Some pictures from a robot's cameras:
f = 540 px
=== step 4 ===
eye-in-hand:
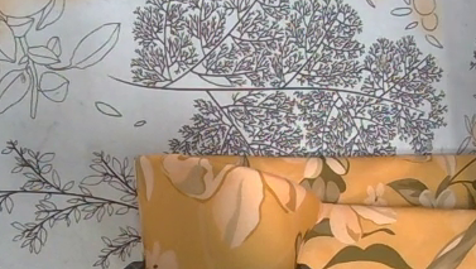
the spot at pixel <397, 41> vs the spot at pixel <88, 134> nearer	the spot at pixel <88, 134>
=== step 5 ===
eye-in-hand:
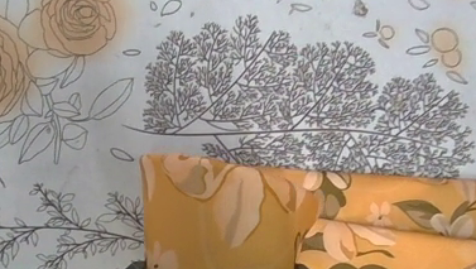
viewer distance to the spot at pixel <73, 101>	197 millimeters
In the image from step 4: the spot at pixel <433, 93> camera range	229 millimeters
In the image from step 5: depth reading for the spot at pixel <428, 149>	219 millimeters
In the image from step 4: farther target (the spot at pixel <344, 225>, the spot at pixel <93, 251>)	the spot at pixel <344, 225>
